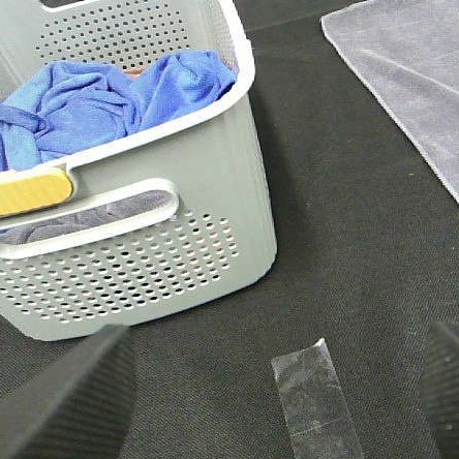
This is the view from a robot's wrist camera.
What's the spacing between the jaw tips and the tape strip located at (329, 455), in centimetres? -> roughly 25.8 centimetres
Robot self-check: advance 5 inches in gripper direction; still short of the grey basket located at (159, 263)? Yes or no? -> yes
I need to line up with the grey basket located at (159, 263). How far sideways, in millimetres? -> For the grey basket located at (159, 263): 84 millimetres to the left.
